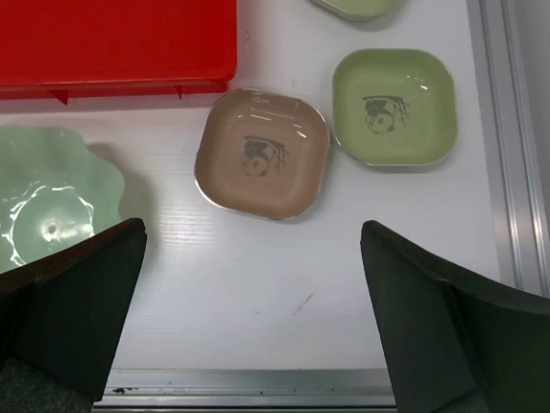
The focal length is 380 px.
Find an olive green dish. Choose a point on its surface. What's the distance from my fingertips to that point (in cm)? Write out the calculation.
Where the fingertips would meet: pixel (250, 228), depth ≈ 14.9 cm
Olive green dish: pixel (394, 95), depth ≈ 46.8 cm
Ahead = object depth - fingertip depth = 46.8 - 14.9 = 31.9 cm
Right of the fingertips ≈ 16.7 cm
Down from the fingertips ≈ -12.4 cm
Straight-line distance = sqrt(ahead^2 + right^2 + down^2) = sqrt(31.9^2 + 16.7^2 + (-12.4)^2) = 38.1 cm
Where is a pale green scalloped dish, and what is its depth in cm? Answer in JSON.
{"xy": [32, 194], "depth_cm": 45.2}
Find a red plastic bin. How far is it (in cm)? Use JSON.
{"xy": [61, 24], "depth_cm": 49.4}
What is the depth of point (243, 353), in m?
0.41
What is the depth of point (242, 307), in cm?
42.4
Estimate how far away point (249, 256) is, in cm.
43.5
